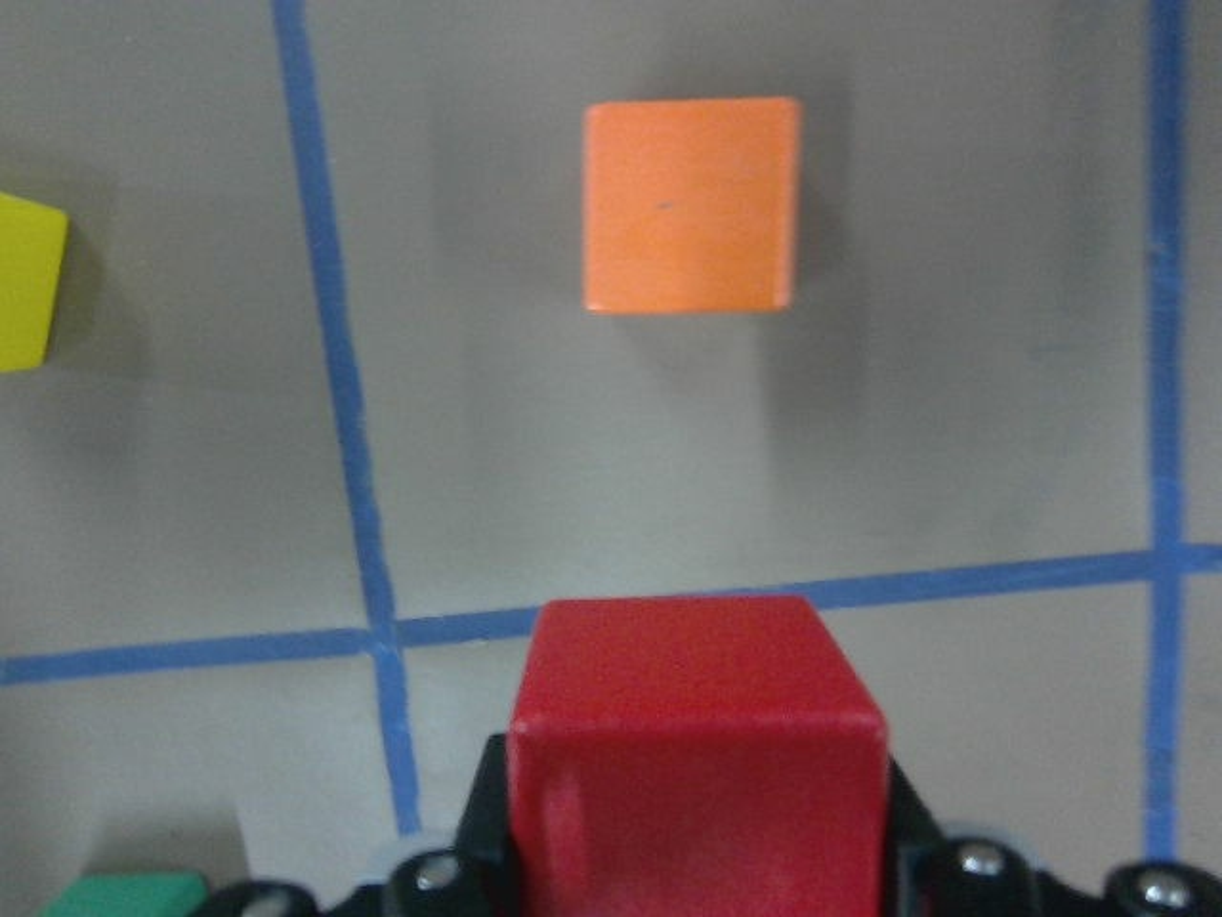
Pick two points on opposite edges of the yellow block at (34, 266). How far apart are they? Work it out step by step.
Real span ≈ 5.0 cm
Opposite edges: (34, 203), (34, 365)
Span in pixels = 365 − 203 = 162 px
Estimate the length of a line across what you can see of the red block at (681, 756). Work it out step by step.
Real span ≈ 4.9 cm
Opposite edges: (508, 756), (886, 756)
Span in pixels = 886 − 508 = 378 px
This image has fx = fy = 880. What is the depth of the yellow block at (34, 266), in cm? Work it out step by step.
Distance from the camera = focal length × real span ÷ span in pixels = 880 × 5.0 ÷ 162 = 27.2 cm
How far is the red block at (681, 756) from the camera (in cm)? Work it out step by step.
Distance from the camera = focal length × real span ÷ span in pixels = 880 × 4.9 ÷ 378 = 11.4 cm
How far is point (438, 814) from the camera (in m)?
0.299
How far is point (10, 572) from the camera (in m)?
0.294
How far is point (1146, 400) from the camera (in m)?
0.259
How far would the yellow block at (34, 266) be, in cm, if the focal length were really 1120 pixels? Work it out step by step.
Distance from the camera = focal length × real span ÷ span in pixels = 1120 × 5.0 ÷ 162 = 34.6 cm
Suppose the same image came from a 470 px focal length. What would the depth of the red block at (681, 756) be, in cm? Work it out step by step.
Distance from the camera = focal length × real span ÷ span in pixels = 470 × 4.9 ÷ 378 = 6.1 cm
